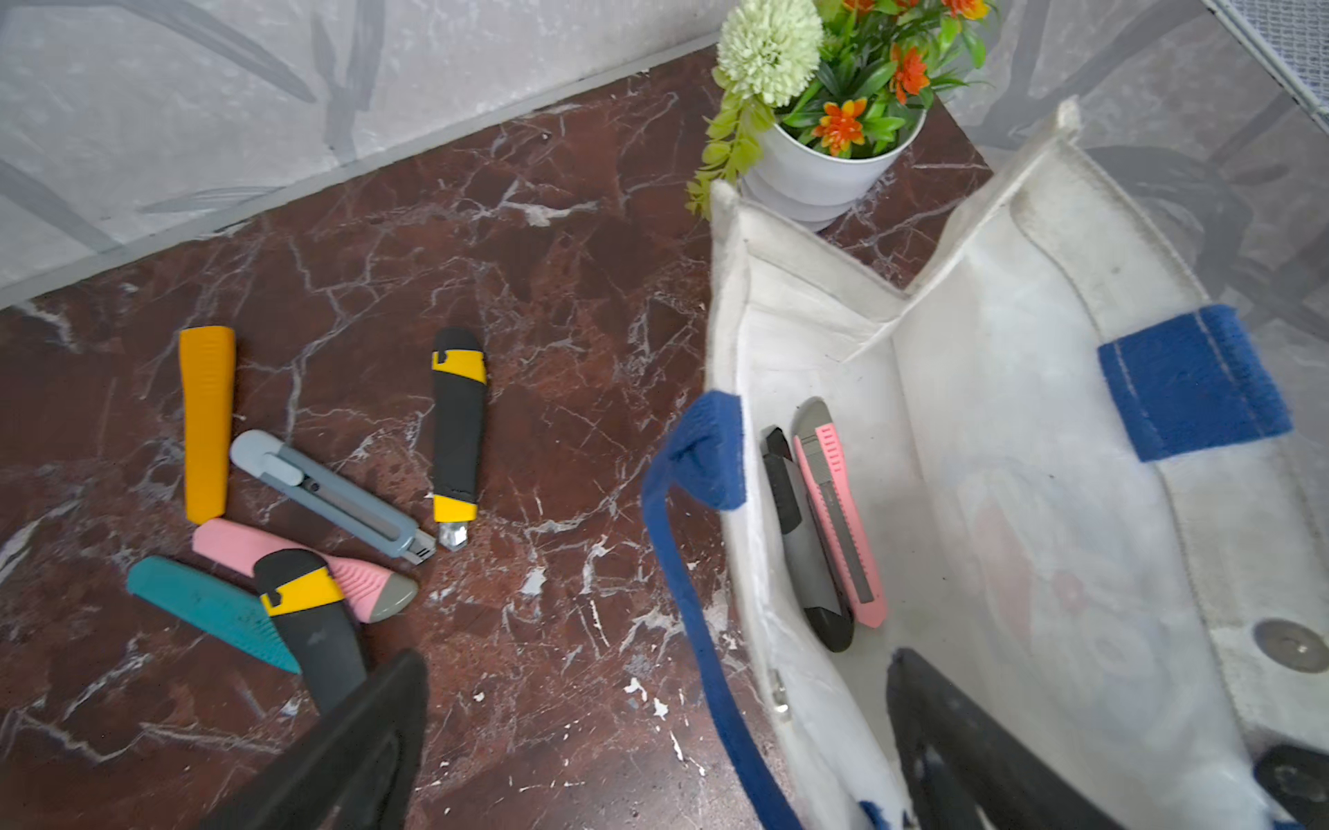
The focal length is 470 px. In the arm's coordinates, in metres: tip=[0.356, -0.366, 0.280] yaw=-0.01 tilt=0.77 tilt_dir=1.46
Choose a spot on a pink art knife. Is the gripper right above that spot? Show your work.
Pink art knife: at (838, 514)
Spot straight below the gripper: (627, 596)
Gap right in the picture ≈ 0.161 m
Gap up in the picture ≈ 0.056 m
Picture right, in the arm's axes = (cos(yaw), sin(yaw)) = (cos(-0.01), sin(-0.01)) = (1.000, -0.010)
Picture up, in the arm's axes = (-sin(yaw), cos(yaw)) = (0.010, 1.000)
Move = gap right × picture right + gap up × picture up = 0.161 × (1.000, -0.010) + 0.056 × (0.010, 1.000) = (0.162, 0.054) m
New position = tip + move = (0.356, -0.366) + (0.162, 0.054) = (0.518, -0.312) m
Length of the move = √(0.162² + 0.054²) = 0.171 m
Lined up (within 0.02 m)? 0.171 ≥ 0.02, so no
